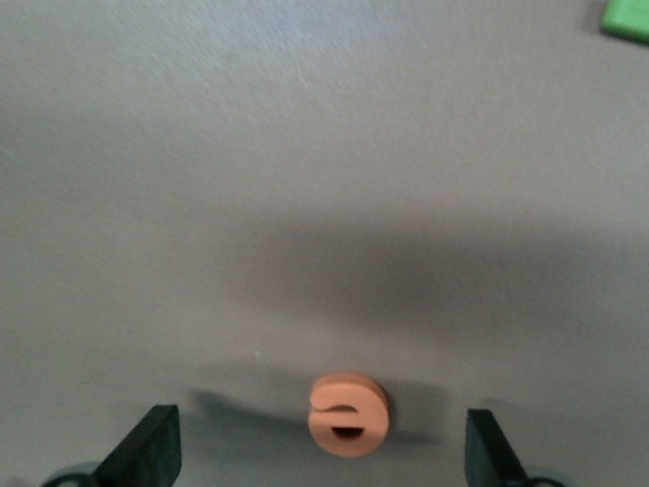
Prompt: What is the distance between the camera and the surface at (587,258)? A rough figure will do.
Response: 142 mm

Prompt: At what distance from the camera does the surface at (29,155) appear? A rough figure will do.
Response: 153 mm

Prompt: Distance of the surface at (497,90) from the lens? A rough figure will do.
Response: 136 mm

Prompt: The surface at (173,467) is how far from the camera? A rough figure will do.
Response: 148 mm

Prompt: Let me know the depth of the surface at (607,161). A rough figure will do.
Response: 136 mm

Prompt: If you stretched a string from the surface at (607,161) straight to the surface at (587,258), how long would it be? A rough figure will do.
Response: 29 mm

Prompt: From this vantage point, how far off is the surface at (175,47)? A rough figure will do.
Response: 143 mm

